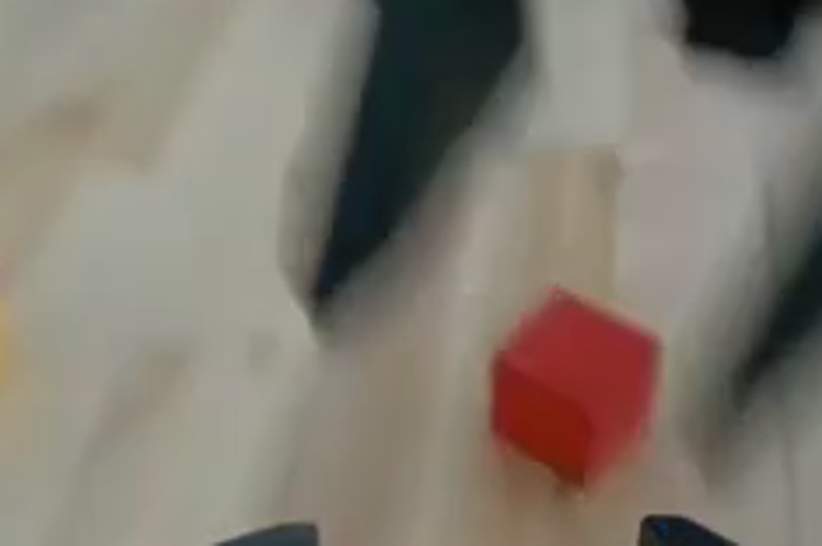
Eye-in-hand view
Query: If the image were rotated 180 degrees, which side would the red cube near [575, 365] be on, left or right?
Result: left
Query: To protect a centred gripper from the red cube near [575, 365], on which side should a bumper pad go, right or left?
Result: right
